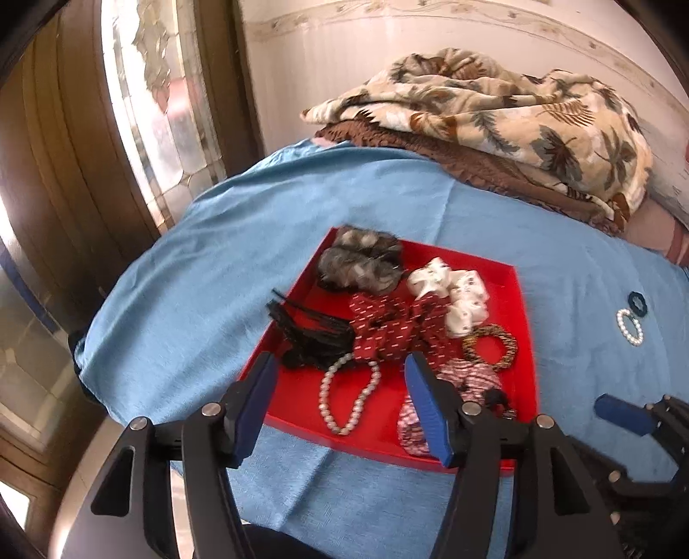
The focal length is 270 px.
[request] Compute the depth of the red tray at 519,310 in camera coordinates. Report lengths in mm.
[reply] It's 235 mm away.
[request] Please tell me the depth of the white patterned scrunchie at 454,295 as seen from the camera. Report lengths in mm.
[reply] The white patterned scrunchie at 454,295 sits about 253 mm away.
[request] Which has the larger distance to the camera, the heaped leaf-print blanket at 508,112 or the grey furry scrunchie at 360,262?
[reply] The farther one is the heaped leaf-print blanket.
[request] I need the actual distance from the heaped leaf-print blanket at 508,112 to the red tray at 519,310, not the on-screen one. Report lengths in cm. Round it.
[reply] That's roughly 50 cm.
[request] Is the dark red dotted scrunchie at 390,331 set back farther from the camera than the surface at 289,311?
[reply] No.
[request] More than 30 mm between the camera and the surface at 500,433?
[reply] Yes.
